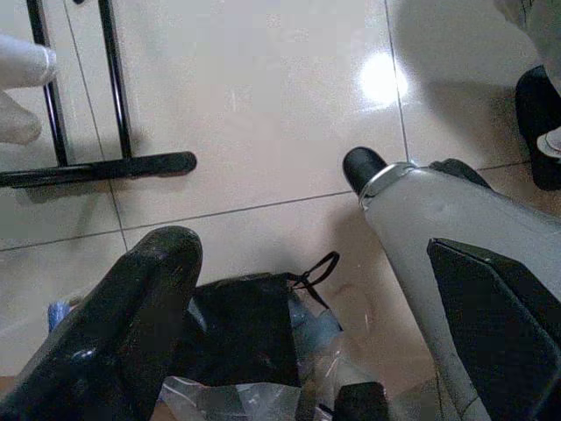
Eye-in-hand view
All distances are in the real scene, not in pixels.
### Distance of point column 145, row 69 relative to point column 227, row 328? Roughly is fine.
19 in

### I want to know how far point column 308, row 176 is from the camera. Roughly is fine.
26 in

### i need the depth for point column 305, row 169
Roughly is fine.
26 in

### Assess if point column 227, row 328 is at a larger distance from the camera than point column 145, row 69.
No

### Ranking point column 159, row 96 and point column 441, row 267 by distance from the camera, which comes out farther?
Point column 159, row 96

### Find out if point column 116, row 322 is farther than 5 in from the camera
No

